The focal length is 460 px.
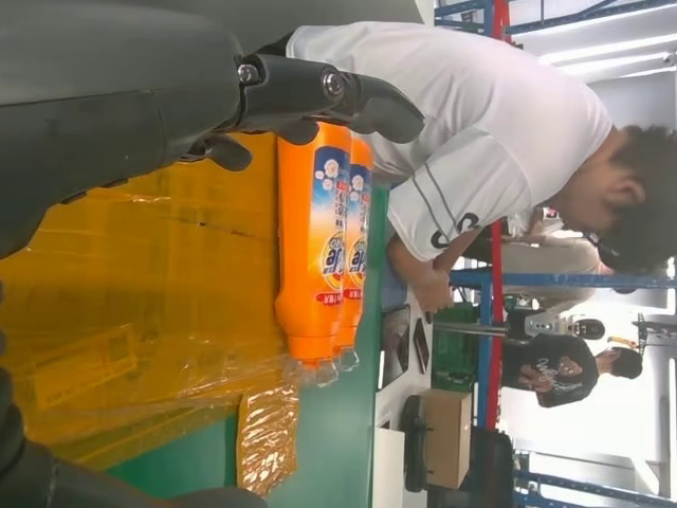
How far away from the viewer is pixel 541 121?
720mm

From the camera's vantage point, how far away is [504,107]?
28.01 inches

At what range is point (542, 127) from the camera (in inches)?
28.44

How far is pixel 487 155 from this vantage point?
71.4 centimetres

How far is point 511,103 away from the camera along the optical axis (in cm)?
71.1

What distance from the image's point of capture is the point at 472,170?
0.718 metres
